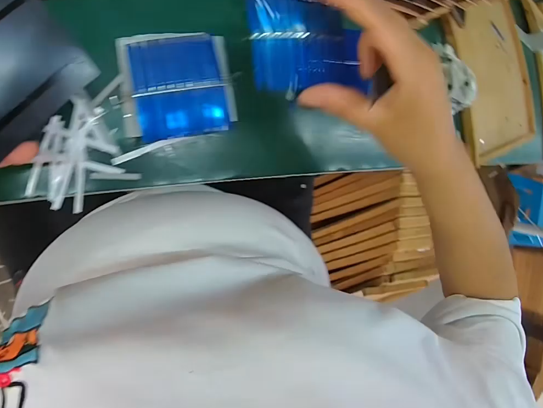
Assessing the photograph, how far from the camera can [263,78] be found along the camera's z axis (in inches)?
8.08

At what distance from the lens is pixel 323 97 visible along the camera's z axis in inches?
8.03

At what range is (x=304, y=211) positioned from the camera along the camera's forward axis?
49.9 cm

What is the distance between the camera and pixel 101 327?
14.6 centimetres

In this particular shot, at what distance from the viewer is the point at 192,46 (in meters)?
0.23

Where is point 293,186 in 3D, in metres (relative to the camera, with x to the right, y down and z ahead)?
(0.031, -0.024, 0.479)

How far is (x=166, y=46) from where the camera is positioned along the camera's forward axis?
22.1 cm

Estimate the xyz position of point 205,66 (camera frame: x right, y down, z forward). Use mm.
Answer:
(-45, -103, 237)

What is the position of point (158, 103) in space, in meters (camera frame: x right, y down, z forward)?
(-0.077, -0.072, 0.223)

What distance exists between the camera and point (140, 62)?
0.699 ft

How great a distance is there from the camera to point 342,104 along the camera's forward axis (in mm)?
201

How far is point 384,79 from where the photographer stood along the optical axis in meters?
0.19
